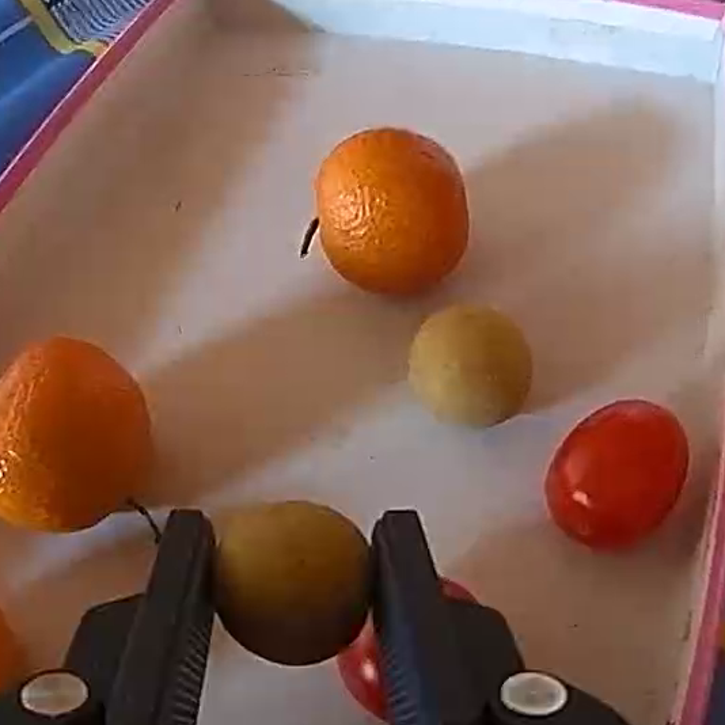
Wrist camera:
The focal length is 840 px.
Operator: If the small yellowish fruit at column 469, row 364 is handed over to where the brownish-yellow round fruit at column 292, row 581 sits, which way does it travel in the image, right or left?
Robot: Left.
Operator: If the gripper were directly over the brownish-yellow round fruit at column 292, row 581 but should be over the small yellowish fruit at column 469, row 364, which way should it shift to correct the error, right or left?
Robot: Right.
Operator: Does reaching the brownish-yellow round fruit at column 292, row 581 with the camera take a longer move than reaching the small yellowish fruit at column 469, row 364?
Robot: No.
